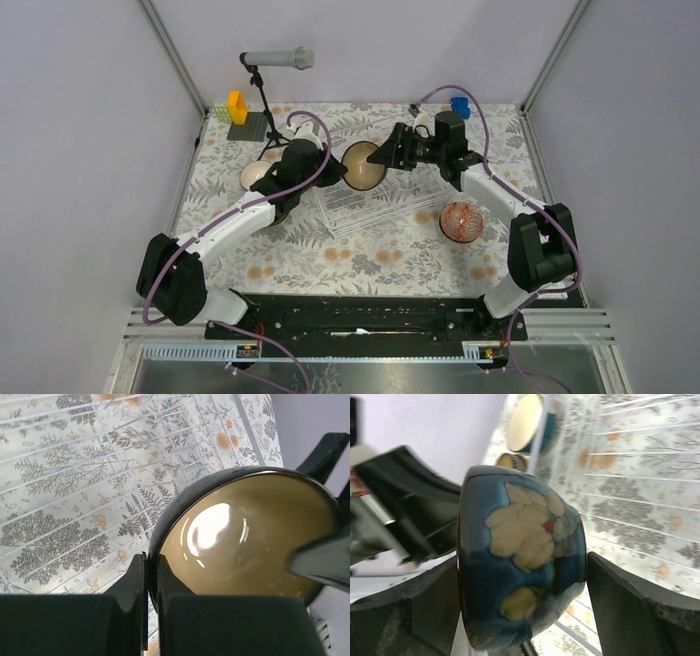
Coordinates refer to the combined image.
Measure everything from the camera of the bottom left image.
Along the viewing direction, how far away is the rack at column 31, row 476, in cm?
27.5 centimetres

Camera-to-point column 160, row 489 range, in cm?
39.7 centimetres

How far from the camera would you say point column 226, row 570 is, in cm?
19.1 centimetres

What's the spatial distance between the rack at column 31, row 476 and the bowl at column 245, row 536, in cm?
25.6 centimetres

